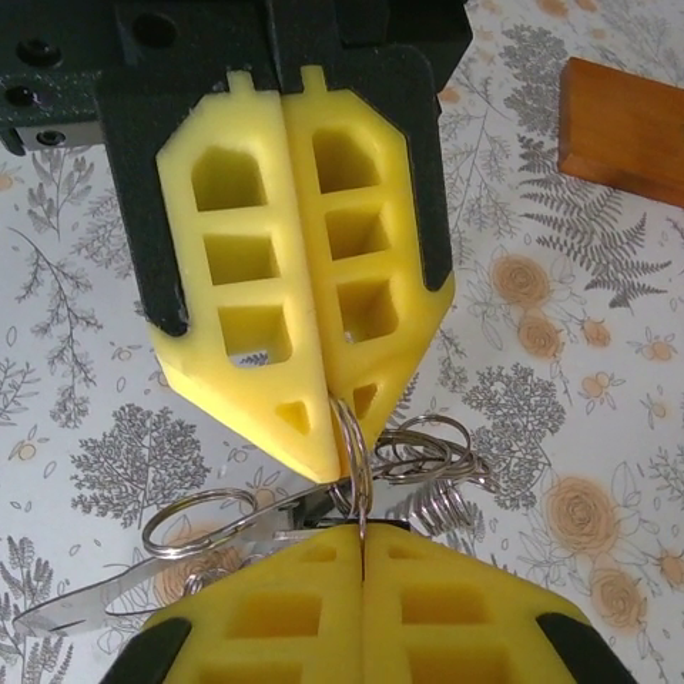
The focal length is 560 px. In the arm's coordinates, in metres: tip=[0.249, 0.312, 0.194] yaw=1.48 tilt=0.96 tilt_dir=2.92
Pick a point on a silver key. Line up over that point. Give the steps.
Silver key: pixel (73, 610)
Spot straight below the gripper: (284, 614)
Gap right in the image ~ -0.090 m
Gap up in the image ~ 0.002 m
Image right, in the arm's axes = (cos(yaw), sin(yaw)) = (cos(1.48), sin(1.48)) = (0.091, 0.996)
Image up, in the arm's axes = (-sin(yaw), cos(yaw)) = (-0.996, 0.091)
Move = gap right * image right + gap up * image up = -0.090 * (0.091, 0.996) + 0.002 * (-0.996, 0.091) = (-0.010, -0.089) m
Target = tip + move = (0.249, 0.312) + (-0.010, -0.089) = (0.239, 0.223) m
Length of the move = sqrt((-0.010)**2 + (-0.089)**2) = 0.090 m
Lined up to begin with (within 0.02 m)? 0.090 >= 0.02, so no
